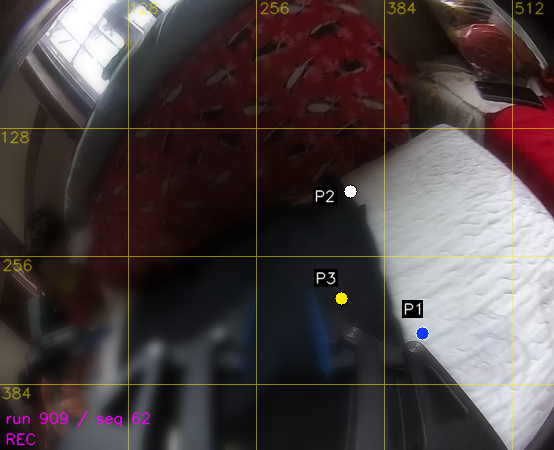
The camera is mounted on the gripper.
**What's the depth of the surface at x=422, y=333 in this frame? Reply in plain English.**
About 0.124 metres.

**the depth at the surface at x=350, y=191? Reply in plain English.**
About 0.286 metres from the camera.

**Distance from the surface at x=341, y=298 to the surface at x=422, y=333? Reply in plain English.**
About 0.077 metres.

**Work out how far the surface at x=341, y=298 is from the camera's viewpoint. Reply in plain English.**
Approximately 0.171 metres.

